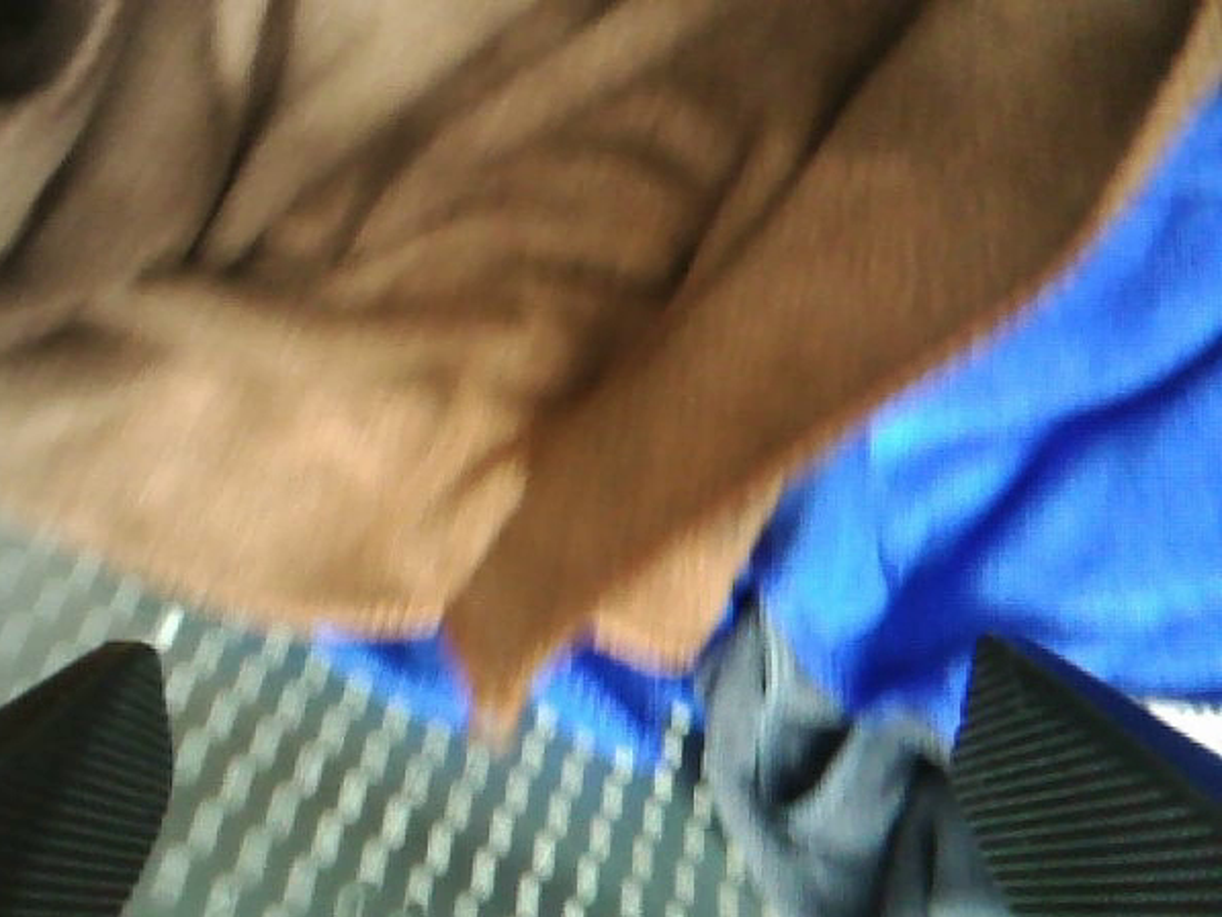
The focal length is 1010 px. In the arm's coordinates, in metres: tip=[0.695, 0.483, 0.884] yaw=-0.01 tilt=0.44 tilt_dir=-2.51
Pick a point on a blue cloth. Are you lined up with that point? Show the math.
Blue cloth: pixel (1018, 494)
Spot straight below the gripper: (621, 586)
Error right in the image ≈ 0.054 m
Error up in the image ≈ -0.011 m (measured in the arm's xy plane; from this camera angle, the point appears above the landing spot)
Image right, in the arm's axes = (cos(yaw), sin(yaw)) = (cos(-0.01), sin(-0.01)) = (1.000, -0.010)
Image up, in the arm's axes = (-sin(yaw), cos(yaw)) = (0.010, 1.000)
Move = error right * image right + error up * image up = 0.054 * (1.000, -0.010) + (-0.011) * (0.010, 1.000) = (0.054, -0.012) m
Target = tip + move = (0.695, 0.483) + (0.054, -0.012) = (0.749, 0.471) m
Distance to move = sqrt(0.054^2 + (-0.012)^2) = 0.055 m
Lined up (within 0.02 m)? 0.055 >= 0.02, so no
